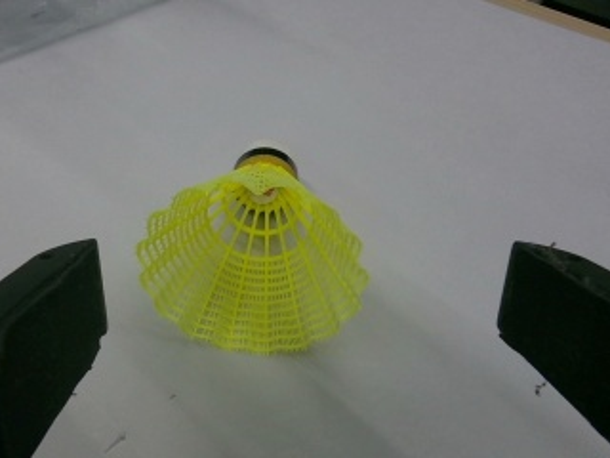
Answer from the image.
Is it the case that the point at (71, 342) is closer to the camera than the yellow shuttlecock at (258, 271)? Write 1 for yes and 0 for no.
1

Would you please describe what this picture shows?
A yellow shuttlecock with a dark band near its base lies on a white surface, with two dark gripper fingers at the left and right edges.

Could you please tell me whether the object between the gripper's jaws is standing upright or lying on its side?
It is lying on its side.

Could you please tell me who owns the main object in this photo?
I'm sorry, but the photo doesn't show who owns it.

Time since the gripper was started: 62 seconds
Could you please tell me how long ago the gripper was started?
62 seconds ago.

